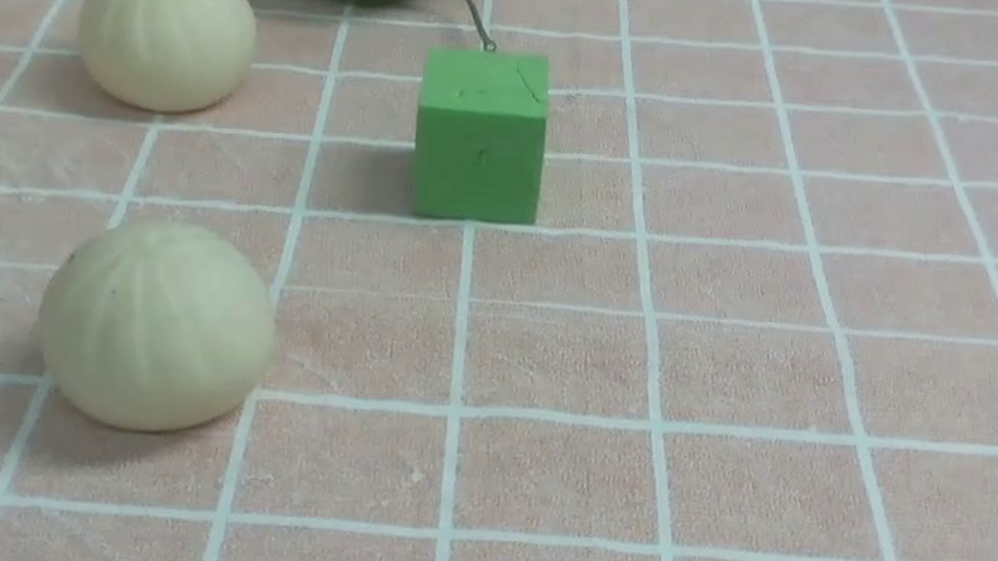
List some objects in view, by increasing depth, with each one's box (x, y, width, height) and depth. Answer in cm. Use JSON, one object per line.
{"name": "white round ball", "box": [38, 220, 238, 212], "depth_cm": 30.2}
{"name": "green cube block", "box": [414, 48, 135, 177], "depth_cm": 37.6}

